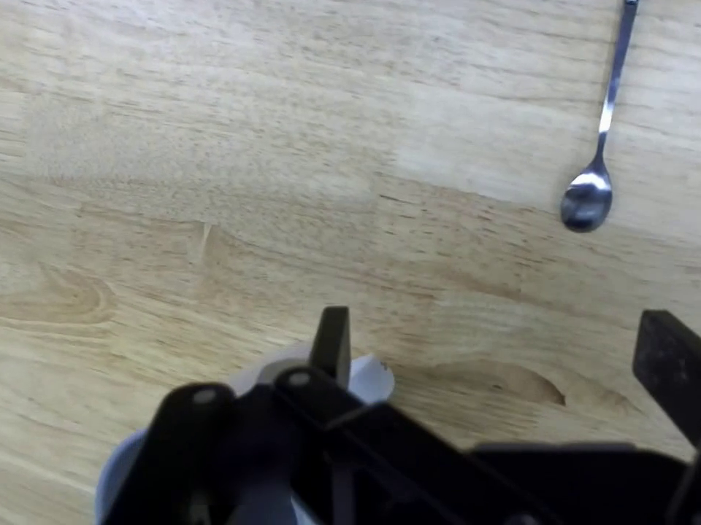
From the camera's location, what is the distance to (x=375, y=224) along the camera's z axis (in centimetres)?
30.0

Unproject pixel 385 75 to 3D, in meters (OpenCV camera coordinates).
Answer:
(0.019, -0.101, 0.288)

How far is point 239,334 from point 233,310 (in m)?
0.01

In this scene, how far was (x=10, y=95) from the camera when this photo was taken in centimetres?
34.9

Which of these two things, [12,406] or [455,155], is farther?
[12,406]

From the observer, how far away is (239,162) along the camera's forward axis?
0.32m

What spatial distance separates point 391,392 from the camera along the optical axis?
307 mm

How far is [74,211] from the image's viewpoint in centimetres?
34.8

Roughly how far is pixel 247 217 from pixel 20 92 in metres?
0.16

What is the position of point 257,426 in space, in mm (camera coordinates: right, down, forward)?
(-19, 34, 111)

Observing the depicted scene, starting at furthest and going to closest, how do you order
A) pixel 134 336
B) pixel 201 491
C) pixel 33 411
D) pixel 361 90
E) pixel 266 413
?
pixel 33 411 > pixel 134 336 > pixel 361 90 > pixel 266 413 > pixel 201 491

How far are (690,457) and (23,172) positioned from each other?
1.398 feet

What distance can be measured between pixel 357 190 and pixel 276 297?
80mm

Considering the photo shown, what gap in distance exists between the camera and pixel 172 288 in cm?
33.8

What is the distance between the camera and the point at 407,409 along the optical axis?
31.1 cm

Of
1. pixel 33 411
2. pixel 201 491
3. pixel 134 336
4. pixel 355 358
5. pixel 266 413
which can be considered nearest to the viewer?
pixel 201 491

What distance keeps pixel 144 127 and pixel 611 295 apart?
28.2 centimetres

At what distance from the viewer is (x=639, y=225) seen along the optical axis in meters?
0.26

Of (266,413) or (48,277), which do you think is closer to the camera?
(266,413)

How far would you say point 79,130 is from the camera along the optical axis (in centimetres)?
33.9

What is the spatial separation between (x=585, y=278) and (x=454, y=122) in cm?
10.9

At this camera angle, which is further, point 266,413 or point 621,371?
point 621,371

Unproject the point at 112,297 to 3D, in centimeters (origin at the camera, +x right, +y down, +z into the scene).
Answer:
(-14.8, 2.2, 35.0)
